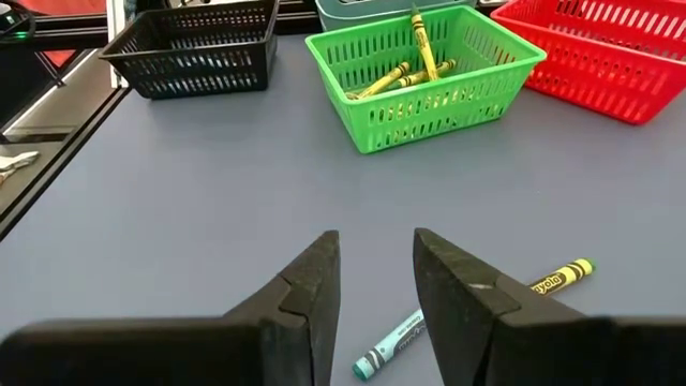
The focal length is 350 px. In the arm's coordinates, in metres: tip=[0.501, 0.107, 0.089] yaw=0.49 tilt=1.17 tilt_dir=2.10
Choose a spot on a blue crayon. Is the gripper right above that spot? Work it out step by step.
Blue crayon: at (391, 345)
Where the gripper would land: (380, 355)
Gap right in the picture ≈ 0.006 m
Gap up in the picture ≈ 0.005 m
Picture right, in the arm's axes = (cos(yaw), sin(yaw)) = (cos(0.49), sin(0.49)) = (0.882, 0.471)
Picture up, in the arm's axes = (-sin(yaw), cos(yaw)) = (-0.471, 0.882)
Move = gap right × picture right + gap up × picture up = 0.006 × (0.882, 0.471) + 0.005 × (-0.471, 0.882) = (0.003, 0.007) m
New position = tip + move = (0.501, 0.107) + (0.003, 0.007) = (0.504, 0.114) m
Distance to move = √(0.003² + 0.007²) = 0.008 m
Lined up (within 0.02 m)? 0.008 < 0.02, so yes
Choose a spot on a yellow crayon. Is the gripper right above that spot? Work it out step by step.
Yellow crayon: at (557, 280)
Where the gripper would land: (380, 355)
Gap right in the picture ≈ 0.096 m
Gap up in the picture ≈ 0.035 m
Picture right, in the arm's axes = (cos(yaw), sin(yaw)) = (cos(0.49), sin(0.49)) = (0.882, 0.471)
Picture up, in the arm's axes = (-sin(yaw), cos(yaw)) = (-0.471, 0.882)
Move = gap right × picture right + gap up × picture up = 0.096 × (0.882, 0.471) + 0.035 × (-0.471, 0.882) = (0.068, 0.076) m
New position = tip + move = (0.501, 0.107) + (0.068, 0.076) = (0.569, 0.183) m
Distance to move = √(0.068² + 0.076²) = 0.102 m
Lined up (within 0.02 m)? 0.102 ≥ 0.02, so no
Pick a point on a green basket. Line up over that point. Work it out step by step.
Green basket: at (430, 64)
Where the gripper would land: (380, 355)
Gap right in the picture ≈ 0.060 m
Gap up in the picture ≈ 0.225 m
Picture right, in the arm's axes = (cos(yaw), sin(yaw)) = (cos(0.49), sin(0.49)) = (0.882, 0.471)
Picture up, in the arm's axes = (-sin(yaw), cos(yaw)) = (-0.471, 0.882)
Move = gap right × picture right + gap up × picture up = 0.060 × (0.882, 0.471) + 0.225 × (-0.471, 0.882) = (-0.053, 0.227) m
New position = tip + move = (0.501, 0.107) + (-0.053, 0.227) = (0.448, 0.334) m
Distance to move = √((-0.053)² + 0.227²) = 0.233 m
Already lined up (within 0.02 m)? 0.233 ≥ 0.02, so no
